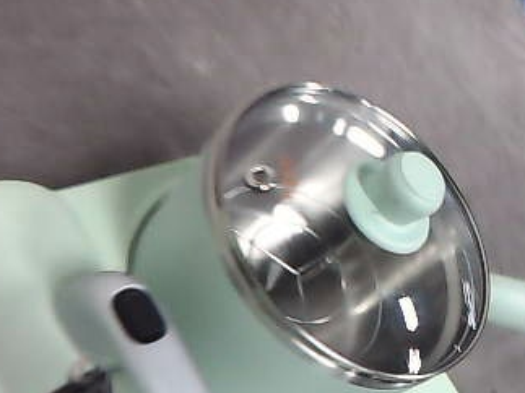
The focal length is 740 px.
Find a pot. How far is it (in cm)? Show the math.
Position in the image: (285, 307)
Endpoints: (232, 118), (405, 387)
Size in pixels = sqrt((405 - 232)^2 + (387 - 118)^2) = 320 px
Actual size: about 14.1 cm
Depth = focal length * actual size / size in pixels = 740 * 14.1 / 320 = 32.6 cm
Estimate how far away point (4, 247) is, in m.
0.300
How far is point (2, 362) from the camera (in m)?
0.277
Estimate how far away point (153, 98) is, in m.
0.508
